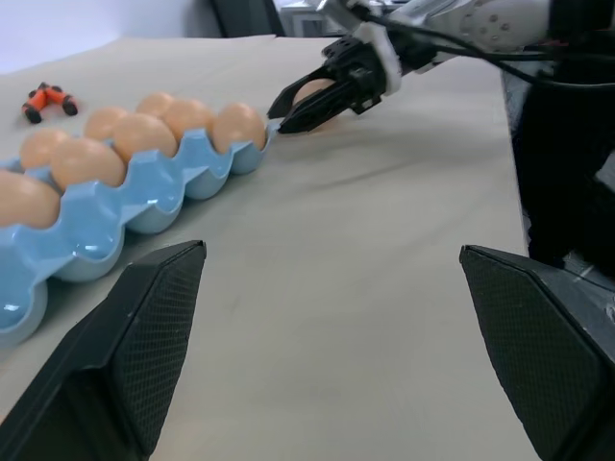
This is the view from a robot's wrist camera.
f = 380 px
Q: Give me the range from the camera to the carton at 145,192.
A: It's roughly 219 millimeters from the lens.
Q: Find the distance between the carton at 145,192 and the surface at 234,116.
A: 96 millimeters or so.
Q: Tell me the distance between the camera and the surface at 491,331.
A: 87 millimeters.
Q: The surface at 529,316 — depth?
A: The surface at 529,316 sits about 72 millimeters away.
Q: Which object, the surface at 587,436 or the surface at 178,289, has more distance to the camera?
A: The more distant is the surface at 178,289.
